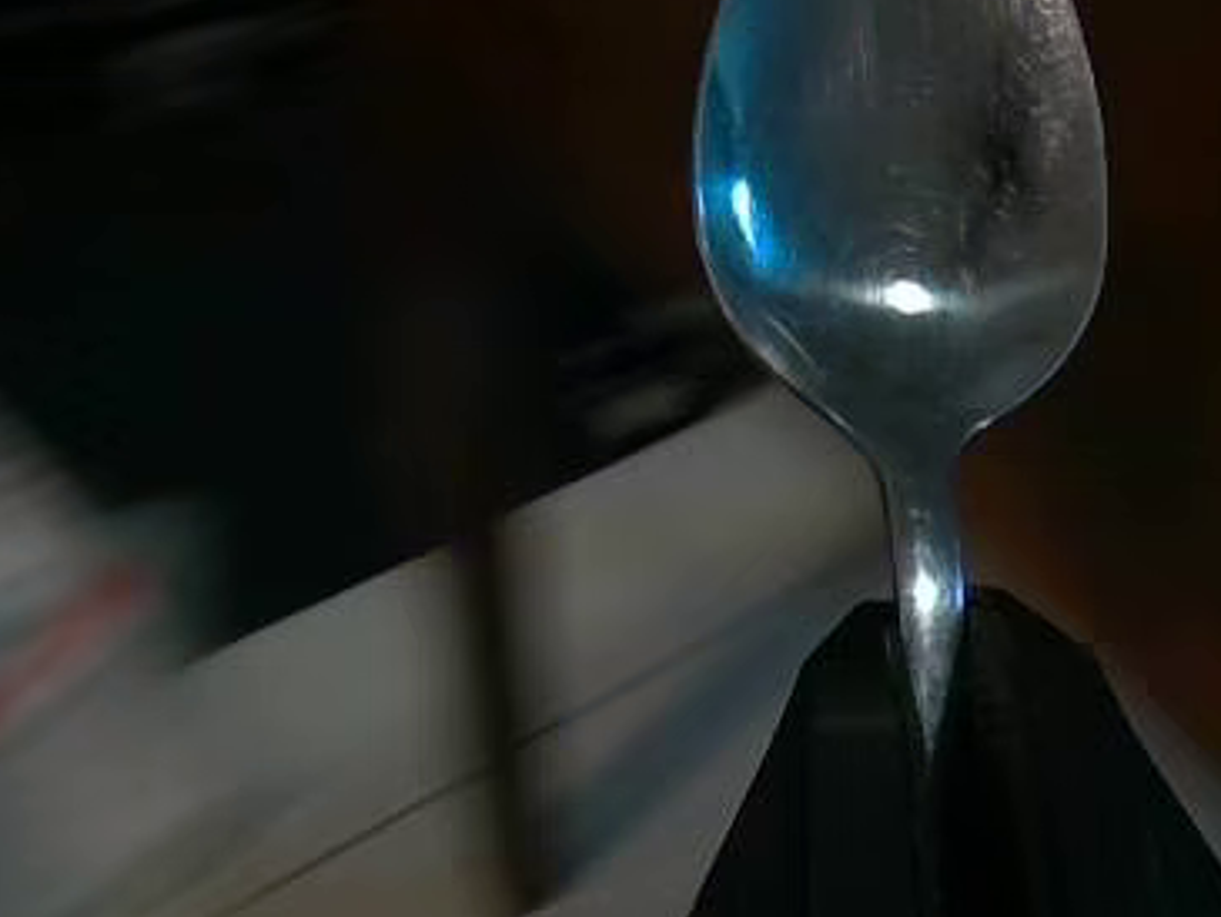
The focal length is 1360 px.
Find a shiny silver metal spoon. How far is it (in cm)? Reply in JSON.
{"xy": [901, 155], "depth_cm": 12.3}
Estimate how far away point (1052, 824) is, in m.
0.08
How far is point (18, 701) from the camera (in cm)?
89.1
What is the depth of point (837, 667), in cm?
9.2
